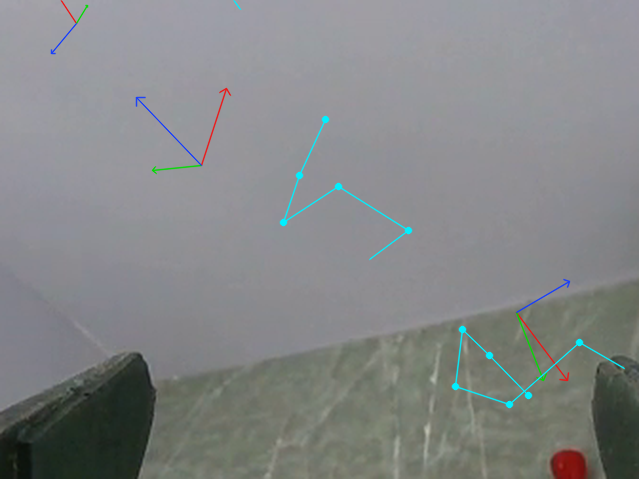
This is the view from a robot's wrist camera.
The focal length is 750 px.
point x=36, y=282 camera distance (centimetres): 111.5
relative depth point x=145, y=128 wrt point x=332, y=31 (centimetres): 13.8
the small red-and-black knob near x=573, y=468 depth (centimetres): 70.0
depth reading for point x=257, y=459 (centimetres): 98.7
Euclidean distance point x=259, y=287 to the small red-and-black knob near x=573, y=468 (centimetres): 48.2
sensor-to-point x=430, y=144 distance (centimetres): 79.0
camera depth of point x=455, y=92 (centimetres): 73.7
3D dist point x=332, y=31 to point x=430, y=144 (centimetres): 15.9
